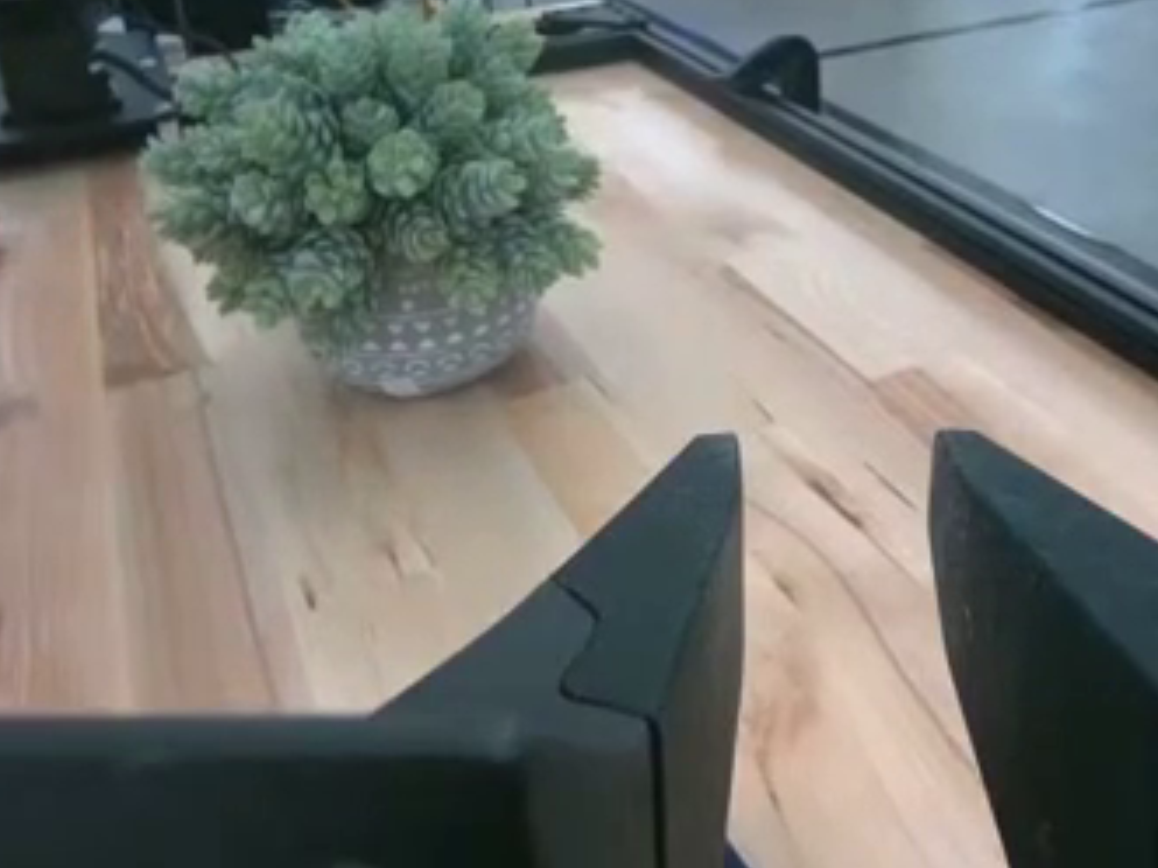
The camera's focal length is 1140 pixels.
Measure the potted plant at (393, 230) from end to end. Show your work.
Physical size ≈ 14.1 cm
Endpoints: (297, 17), (462, 384)
Size in pixels = √((462 - 297)² + (384 - 17)²) = 402 px
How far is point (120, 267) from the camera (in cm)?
53.3
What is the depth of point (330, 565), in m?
0.35
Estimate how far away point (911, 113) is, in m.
3.07
